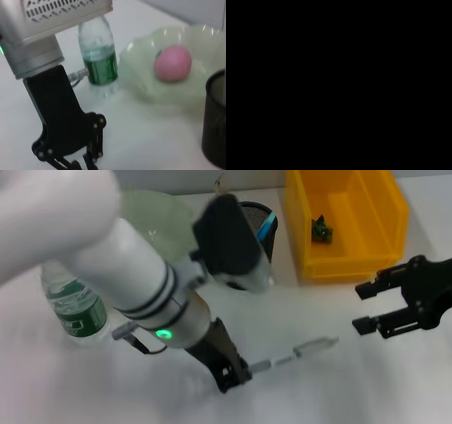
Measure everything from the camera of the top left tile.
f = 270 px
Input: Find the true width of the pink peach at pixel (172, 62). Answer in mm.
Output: About 64mm, judging by the image.
